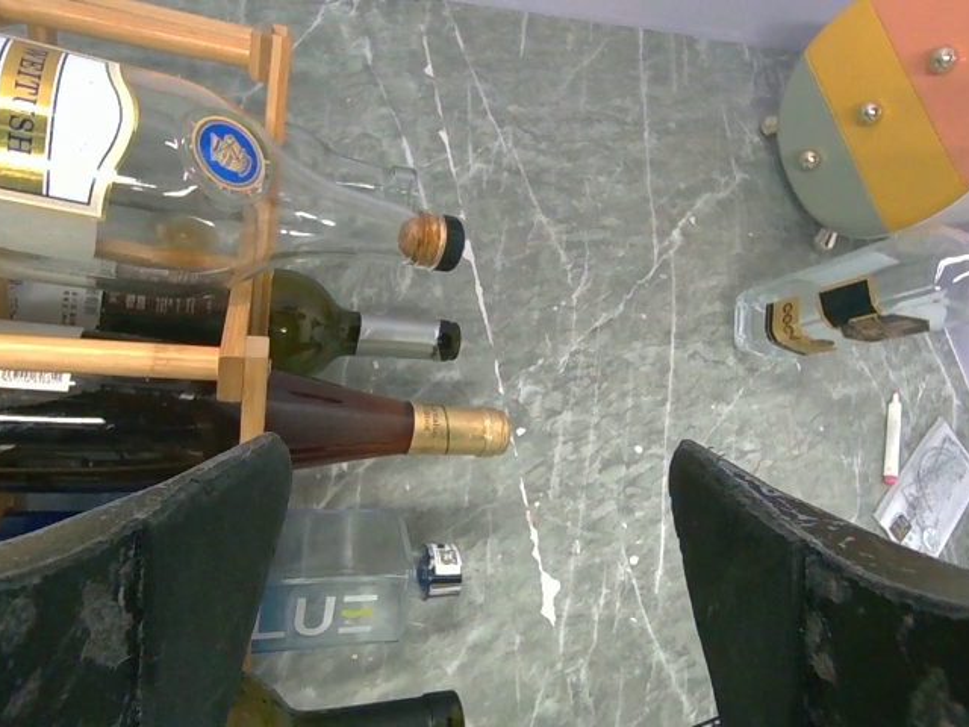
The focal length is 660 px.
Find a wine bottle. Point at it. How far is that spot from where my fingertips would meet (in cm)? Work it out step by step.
Where the fingertips would meet: pixel (476, 444), depth ≈ 14.9 cm
Wine bottle: pixel (65, 167), depth ≈ 21.6 cm
Ahead = object depth − fingertip depth = 21.6 − 14.9 = 6.7 cm
Right of the fingertips ≈ -14.0 cm
Down from the fingertips ≈ -8.4 cm
Distance = √(ahead² + right² + down²) = √(6.7² + (-14.0)² + (-8.4)²) = 17.6 cm
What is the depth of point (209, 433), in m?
0.305
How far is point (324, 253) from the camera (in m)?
0.302
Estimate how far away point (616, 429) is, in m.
0.572
